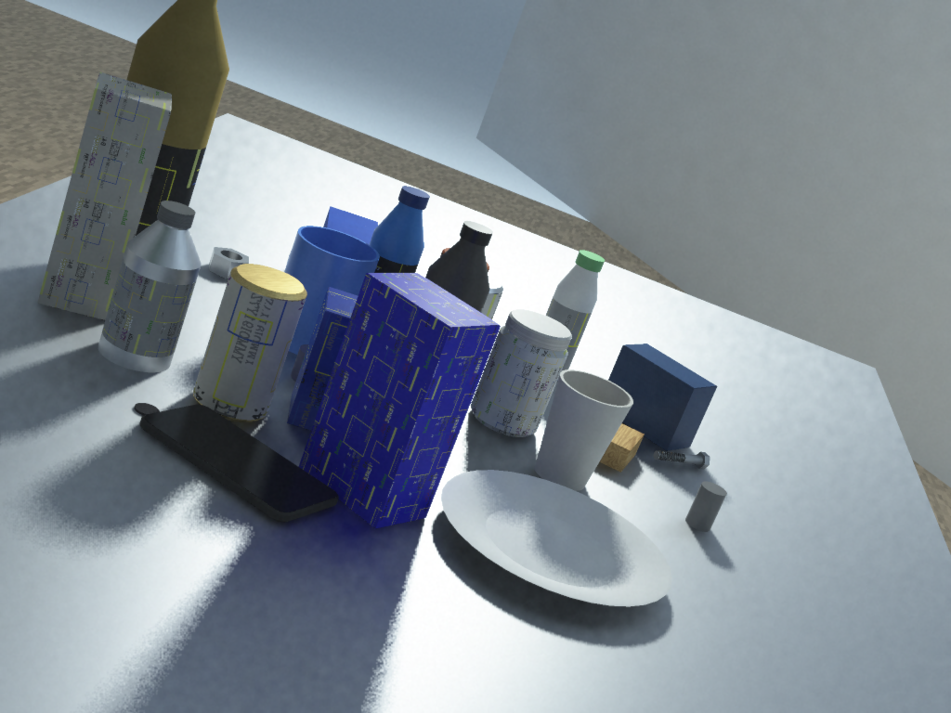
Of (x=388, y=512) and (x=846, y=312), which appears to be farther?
(x=846, y=312)

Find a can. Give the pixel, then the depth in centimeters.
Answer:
(249, 342), 116.8 centimeters

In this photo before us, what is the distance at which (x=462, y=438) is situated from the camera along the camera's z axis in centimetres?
133.8

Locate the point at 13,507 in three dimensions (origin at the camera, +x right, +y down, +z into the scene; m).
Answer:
(-0.312, 0.102, 0.956)

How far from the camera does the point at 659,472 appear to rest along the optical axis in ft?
4.72

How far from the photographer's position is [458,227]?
2.05m

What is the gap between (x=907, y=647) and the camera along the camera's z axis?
1.26m

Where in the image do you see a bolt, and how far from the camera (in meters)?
[695, 460], 1.480 meters

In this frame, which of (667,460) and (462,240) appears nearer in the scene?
(462,240)

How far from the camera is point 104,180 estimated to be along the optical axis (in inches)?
49.01

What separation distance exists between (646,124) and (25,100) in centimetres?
237.5

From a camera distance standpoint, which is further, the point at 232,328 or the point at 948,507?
the point at 948,507

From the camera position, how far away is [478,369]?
3.634 feet

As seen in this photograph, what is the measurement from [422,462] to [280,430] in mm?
163

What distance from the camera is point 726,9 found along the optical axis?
208.66 inches

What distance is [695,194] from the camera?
17.479 feet

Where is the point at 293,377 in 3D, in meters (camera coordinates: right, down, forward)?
(-0.171, 0.020, 1.325)

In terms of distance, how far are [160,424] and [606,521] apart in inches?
15.63

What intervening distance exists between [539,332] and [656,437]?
23.5 centimetres
